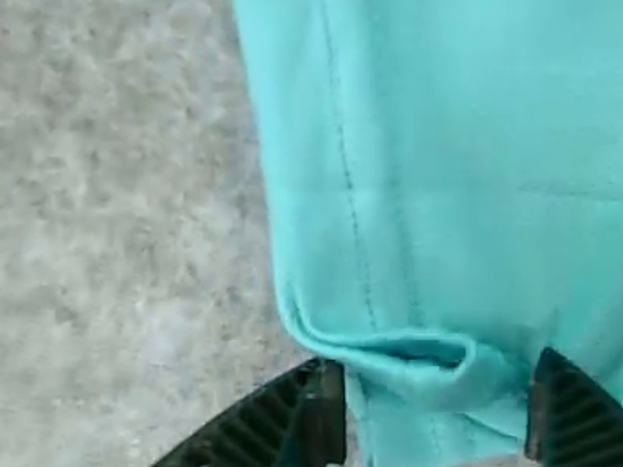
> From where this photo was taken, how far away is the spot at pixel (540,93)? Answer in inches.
4.2 in.
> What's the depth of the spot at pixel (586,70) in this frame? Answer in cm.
10.5 cm.
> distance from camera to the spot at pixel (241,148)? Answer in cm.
11.8 cm.
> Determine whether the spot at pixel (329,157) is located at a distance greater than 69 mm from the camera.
Yep.
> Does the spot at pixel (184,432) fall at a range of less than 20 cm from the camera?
Yep.
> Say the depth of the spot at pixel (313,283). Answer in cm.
11.9 cm.
